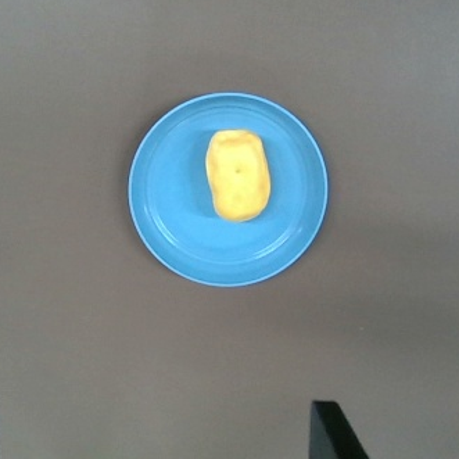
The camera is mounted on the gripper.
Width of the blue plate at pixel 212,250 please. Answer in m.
About 0.197 meters, judging by the image.
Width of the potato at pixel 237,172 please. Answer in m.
About 0.056 meters, judging by the image.
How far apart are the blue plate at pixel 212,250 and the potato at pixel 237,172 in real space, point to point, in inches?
~4.2 inches
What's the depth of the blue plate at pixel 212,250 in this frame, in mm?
It's roughly 568 millimeters from the lens.
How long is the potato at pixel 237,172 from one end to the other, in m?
Around 0.087 meters, longest side.
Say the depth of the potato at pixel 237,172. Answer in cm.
I'd estimate 49.8 centimeters.
